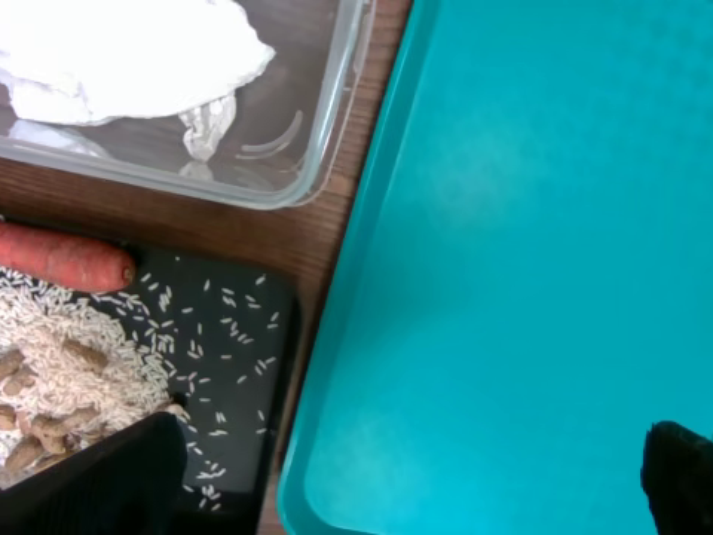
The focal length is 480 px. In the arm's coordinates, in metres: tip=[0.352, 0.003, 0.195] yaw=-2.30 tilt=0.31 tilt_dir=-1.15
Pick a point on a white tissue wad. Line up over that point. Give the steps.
White tissue wad: pixel (95, 61)
Going straight down, the gripper lands at: (371, 266)
Gap right in the image ≈ -0.127 m
Gap up in the image ≈ 0.103 m
Image right, in the arm's axes = (cos(yaw), sin(yaw)) = (cos(-2.30), sin(-2.30)) = (-0.666, -0.746)
Image up, in the arm's axes = (-sin(yaw), cos(yaw)) = (0.746, -0.666)
Move = gap right × image right + gap up × image up = -0.127 × (-0.666, -0.746) + 0.103 × (0.746, -0.666) = (0.161, 0.026) m
Goal = tip + move = (0.352, 0.003) + (0.161, 0.026) = (0.513, 0.029) m
Length of the move = √(0.161² + 0.026²) = 0.163 m
Already lined up (within 0.02 m)? 0.163 ≥ 0.02, so no
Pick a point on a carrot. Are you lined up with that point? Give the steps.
Carrot: pixel (76, 262)
Going straight down, the gripper lands at: (371, 266)
Gap right in the image ≈ -0.151 m
Gap up in the image ≈ 0.008 m
Image right, in the arm's axes = (cos(yaw), sin(yaw)) = (cos(-2.30), sin(-2.30)) = (-0.666, -0.746)
Image up, in the arm's axes = (-sin(yaw), cos(yaw)) = (0.746, -0.666)
Move = gap right × image right + gap up × image up = -0.151 × (-0.666, -0.746) + 0.008 × (0.746, -0.666) = (0.107, 0.107) m
Goal = tip + move = (0.352, 0.003) + (0.107, 0.107) = (0.459, 0.110) m
Length of the move = √(0.107² + 0.107²) = 0.151 m
Lined up (within 0.02 m)? 0.151 ≥ 0.02, so no
